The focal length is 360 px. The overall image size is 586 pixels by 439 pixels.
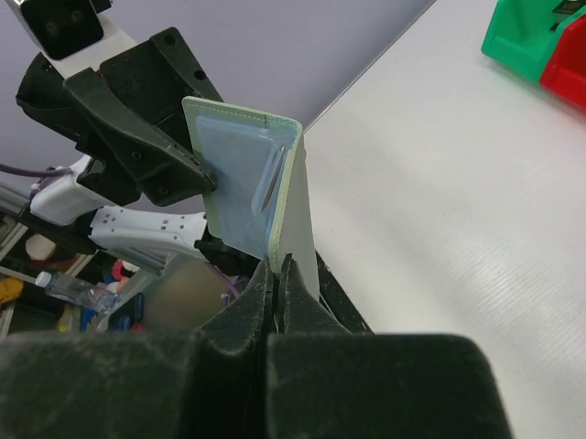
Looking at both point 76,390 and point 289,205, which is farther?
point 289,205

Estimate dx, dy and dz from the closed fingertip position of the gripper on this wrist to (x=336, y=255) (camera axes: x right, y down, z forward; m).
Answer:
(0.068, 0.032, 0.395)

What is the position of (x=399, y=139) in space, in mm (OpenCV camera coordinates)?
(168, -132, 579)

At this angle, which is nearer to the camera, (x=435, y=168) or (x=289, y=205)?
(x=289, y=205)

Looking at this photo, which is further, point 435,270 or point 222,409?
point 435,270

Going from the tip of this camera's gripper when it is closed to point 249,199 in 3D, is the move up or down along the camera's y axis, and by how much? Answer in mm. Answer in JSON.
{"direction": "up", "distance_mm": 32}

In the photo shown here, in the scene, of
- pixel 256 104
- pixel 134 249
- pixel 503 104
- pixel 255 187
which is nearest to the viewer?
pixel 255 187

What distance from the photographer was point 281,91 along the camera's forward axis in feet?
2.44

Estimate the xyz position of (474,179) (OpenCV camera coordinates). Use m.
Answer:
(0.233, -0.054, 0.464)

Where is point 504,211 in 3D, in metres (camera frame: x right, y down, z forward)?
(0.246, -0.012, 0.421)

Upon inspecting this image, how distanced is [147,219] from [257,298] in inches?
19.64

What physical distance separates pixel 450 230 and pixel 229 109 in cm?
35.9

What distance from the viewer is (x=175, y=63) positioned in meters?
0.24

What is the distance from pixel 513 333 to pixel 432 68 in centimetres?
45.3

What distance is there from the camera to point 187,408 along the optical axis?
3.4cm

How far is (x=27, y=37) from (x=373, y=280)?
0.61 metres

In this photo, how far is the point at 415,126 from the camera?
0.57 meters

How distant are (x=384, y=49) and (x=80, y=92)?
0.68m

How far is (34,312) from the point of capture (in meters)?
2.34

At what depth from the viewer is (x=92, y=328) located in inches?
35.49

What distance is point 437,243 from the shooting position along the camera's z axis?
17.86 inches

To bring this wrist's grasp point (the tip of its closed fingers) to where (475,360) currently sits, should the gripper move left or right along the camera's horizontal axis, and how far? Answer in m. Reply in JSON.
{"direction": "right", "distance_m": 0.023}

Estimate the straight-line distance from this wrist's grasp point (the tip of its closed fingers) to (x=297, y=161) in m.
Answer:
0.05

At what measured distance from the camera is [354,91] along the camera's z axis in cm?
71.4

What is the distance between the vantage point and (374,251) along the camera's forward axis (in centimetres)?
50.6

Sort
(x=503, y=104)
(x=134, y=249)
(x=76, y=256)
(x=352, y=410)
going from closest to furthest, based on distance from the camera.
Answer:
(x=352, y=410) < (x=503, y=104) < (x=134, y=249) < (x=76, y=256)

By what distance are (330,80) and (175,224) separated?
1.515 feet
